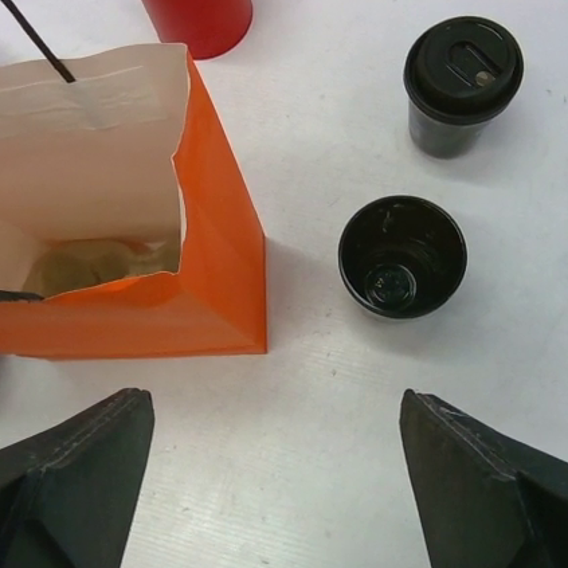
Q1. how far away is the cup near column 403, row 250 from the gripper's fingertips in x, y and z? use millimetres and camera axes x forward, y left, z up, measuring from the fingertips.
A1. (293, -109, 62)

